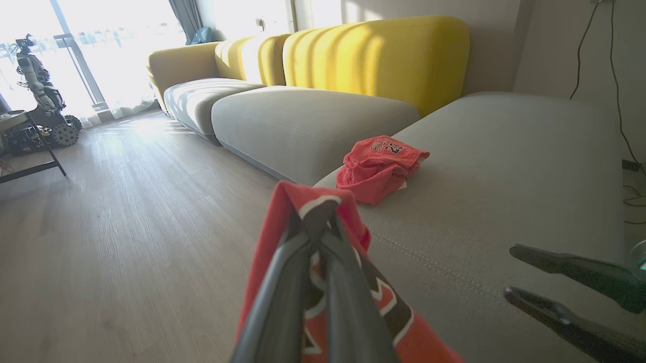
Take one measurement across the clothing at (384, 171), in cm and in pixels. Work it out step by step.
Real size ≈ 13.4 cm
Edge pixels: (352, 147), (405, 187)
Size in the image = √((405 − 352)² + (187 − 147)²) = 66 px
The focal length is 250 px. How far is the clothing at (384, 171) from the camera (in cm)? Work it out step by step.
Depth = focal length × real size / size in the image = 250 × 13.4 / 66 = 50.8 cm
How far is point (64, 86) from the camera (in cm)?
258.0
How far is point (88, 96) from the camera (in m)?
2.75
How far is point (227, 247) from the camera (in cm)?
91.8
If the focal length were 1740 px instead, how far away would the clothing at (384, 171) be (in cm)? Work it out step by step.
Depth = focal length × real size / size in the image = 1740 × 13.4 / 66 = 353.3 cm
